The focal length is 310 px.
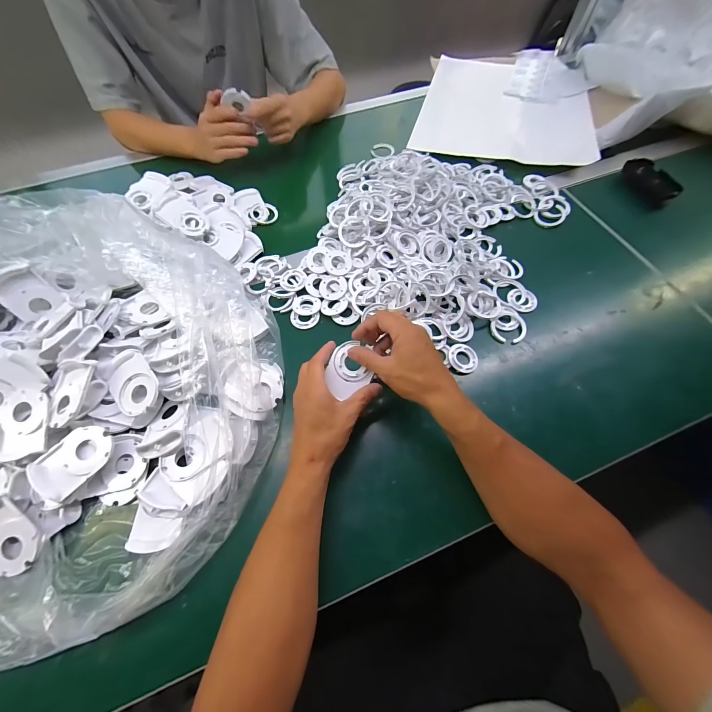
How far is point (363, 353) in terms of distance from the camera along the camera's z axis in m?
0.358

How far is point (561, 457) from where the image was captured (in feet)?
1.199

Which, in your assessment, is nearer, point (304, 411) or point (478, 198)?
point (304, 411)

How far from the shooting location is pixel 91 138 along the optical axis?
5.914ft

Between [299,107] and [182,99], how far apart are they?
0.347 metres

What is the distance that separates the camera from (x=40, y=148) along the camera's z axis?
1.662 meters

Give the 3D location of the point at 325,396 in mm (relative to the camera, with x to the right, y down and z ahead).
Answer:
(-33, 44, 334)

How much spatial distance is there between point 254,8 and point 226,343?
2.414 ft

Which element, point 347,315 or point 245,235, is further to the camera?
point 245,235

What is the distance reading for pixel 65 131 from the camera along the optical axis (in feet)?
5.589

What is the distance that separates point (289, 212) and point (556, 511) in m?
0.800

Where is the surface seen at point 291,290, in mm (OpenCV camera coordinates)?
(-104, -106, 493)

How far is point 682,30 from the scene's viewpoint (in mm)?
671

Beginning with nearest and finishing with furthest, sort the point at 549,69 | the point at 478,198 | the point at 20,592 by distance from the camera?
1. the point at 20,592
2. the point at 478,198
3. the point at 549,69

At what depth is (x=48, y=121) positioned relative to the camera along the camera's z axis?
64.12 inches

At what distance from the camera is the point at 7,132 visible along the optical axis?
1.523 m

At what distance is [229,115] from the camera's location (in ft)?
1.816

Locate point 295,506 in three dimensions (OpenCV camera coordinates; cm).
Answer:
(-6.0, 14.9, 30.3)

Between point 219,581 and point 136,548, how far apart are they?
0.095 meters

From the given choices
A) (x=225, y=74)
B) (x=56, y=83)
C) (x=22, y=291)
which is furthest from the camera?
(x=56, y=83)

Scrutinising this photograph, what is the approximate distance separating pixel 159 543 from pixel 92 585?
86mm

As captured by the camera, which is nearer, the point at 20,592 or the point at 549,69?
the point at 20,592

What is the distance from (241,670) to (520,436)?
0.369 meters
